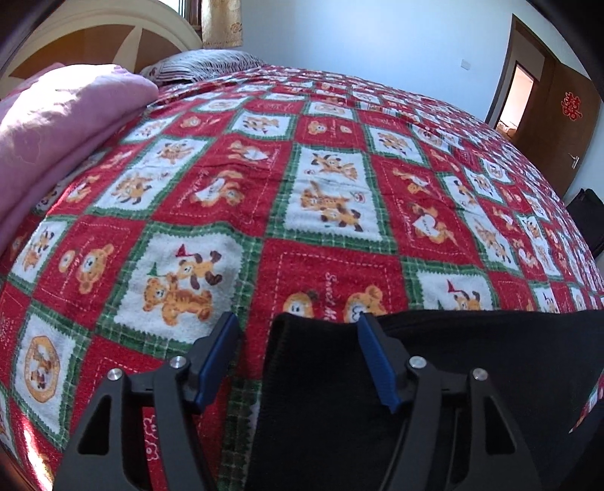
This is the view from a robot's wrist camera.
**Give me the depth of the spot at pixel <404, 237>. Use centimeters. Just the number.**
16.9

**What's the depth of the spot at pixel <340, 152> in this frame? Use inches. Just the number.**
9.7

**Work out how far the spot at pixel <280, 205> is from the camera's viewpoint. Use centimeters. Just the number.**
17.6

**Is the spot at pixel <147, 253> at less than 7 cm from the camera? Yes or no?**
No.

